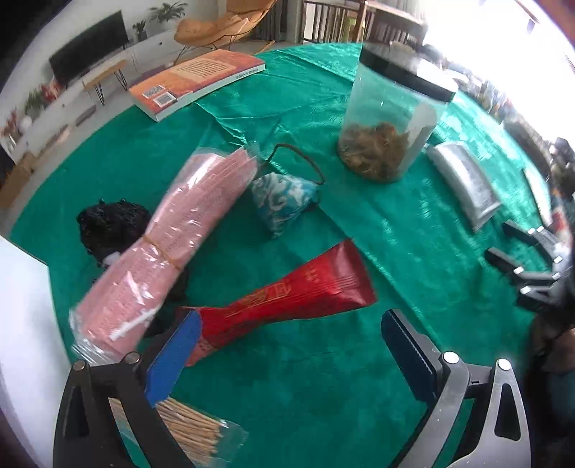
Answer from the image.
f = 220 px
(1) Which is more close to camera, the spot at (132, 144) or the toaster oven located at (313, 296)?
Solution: no toaster oven in view
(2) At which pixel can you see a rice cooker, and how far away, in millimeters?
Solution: rice cooker not visible
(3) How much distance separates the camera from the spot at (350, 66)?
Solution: 320 mm
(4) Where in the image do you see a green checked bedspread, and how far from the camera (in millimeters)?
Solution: green checked bedspread not visible
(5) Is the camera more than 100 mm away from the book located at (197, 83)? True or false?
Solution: true
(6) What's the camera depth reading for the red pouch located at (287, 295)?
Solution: 117 mm
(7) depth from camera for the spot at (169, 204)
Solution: 130 mm
